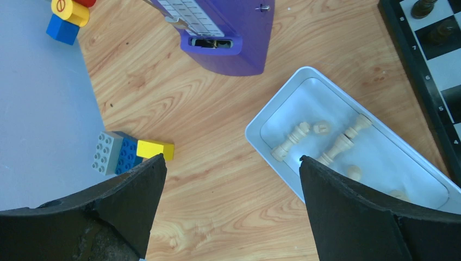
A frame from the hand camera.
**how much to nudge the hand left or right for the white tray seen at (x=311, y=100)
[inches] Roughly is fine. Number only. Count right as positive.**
4

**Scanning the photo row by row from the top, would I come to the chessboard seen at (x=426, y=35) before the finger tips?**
yes

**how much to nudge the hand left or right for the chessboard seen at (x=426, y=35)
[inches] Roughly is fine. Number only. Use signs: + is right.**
7

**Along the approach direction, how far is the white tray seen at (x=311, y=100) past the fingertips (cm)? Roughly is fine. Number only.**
12

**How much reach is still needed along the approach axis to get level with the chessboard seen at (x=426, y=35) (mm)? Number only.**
133

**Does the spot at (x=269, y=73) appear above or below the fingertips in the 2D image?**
above

